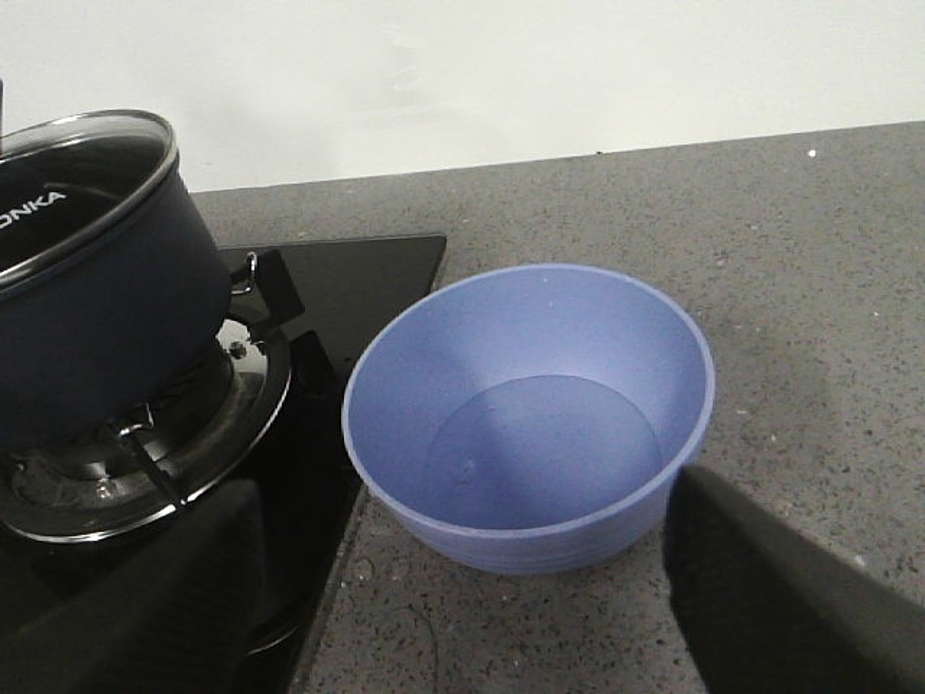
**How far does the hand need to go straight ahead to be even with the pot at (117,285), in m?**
0.193 m ahead.

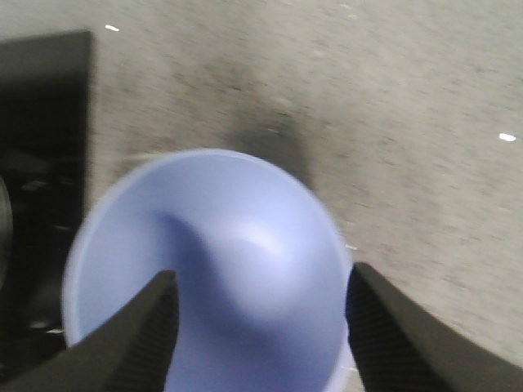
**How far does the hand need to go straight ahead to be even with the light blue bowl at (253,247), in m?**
0.132 m ahead.

